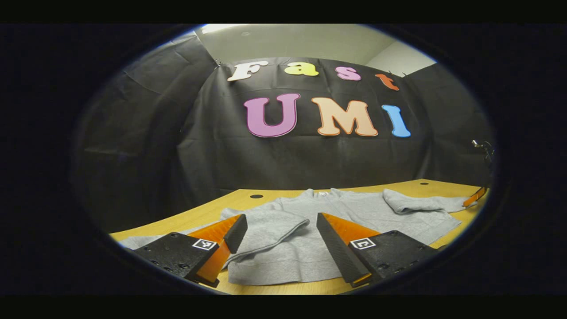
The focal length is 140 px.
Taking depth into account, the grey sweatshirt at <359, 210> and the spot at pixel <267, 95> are 29.1 inches apart.
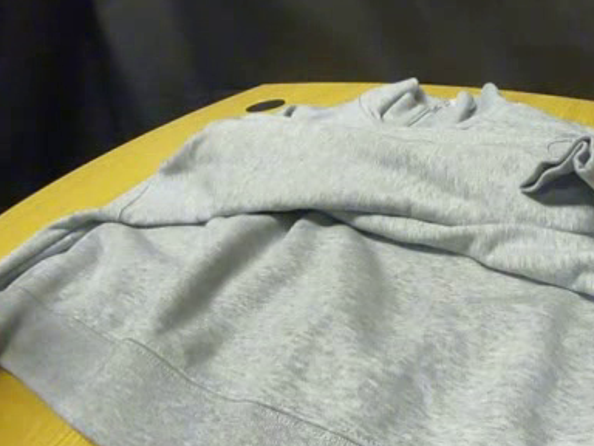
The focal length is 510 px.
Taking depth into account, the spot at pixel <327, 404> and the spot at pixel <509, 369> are 3.0 inches apart.
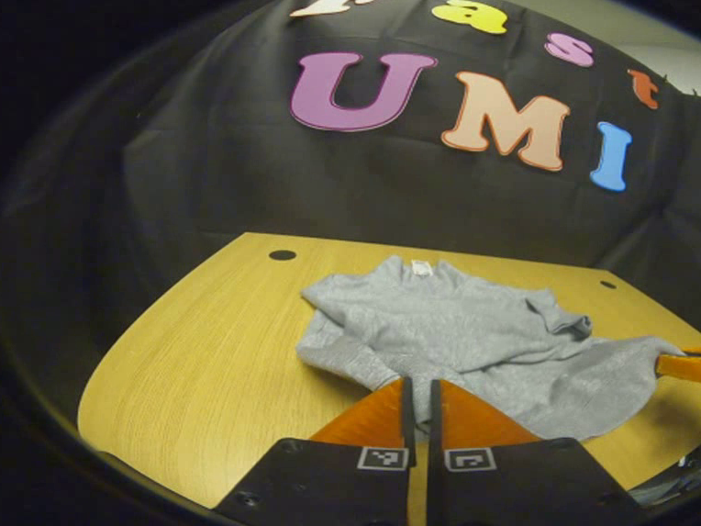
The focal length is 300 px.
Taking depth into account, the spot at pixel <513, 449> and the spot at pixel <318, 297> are 14.4 inches apart.
